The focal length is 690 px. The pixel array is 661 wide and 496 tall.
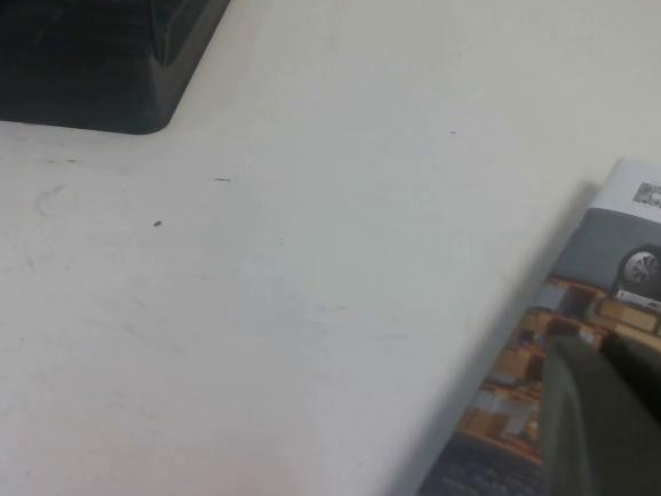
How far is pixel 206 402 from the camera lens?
0.256 m

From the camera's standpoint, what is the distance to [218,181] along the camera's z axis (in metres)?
0.360

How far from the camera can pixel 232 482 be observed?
0.232 m

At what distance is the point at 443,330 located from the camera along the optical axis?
0.288 m

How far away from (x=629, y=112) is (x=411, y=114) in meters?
0.138

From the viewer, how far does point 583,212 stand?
35.6 cm

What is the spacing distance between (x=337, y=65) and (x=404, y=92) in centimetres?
5.4

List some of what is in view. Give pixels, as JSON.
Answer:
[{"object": "colourful printed sheet", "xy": [538, 370]}]

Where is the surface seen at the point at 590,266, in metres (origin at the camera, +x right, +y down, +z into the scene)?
(0.106, 0.008, 0.284)

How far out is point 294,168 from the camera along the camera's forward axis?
0.372m

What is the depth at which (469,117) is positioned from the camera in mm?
422

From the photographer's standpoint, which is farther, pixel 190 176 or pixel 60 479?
pixel 190 176

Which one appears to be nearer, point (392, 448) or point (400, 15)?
point (392, 448)

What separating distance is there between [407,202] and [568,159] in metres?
0.105

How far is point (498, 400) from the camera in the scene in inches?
9.36

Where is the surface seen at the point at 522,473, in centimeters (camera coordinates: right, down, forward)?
(5.9, 6.9, 21.3)

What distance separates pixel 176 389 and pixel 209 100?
0.218m
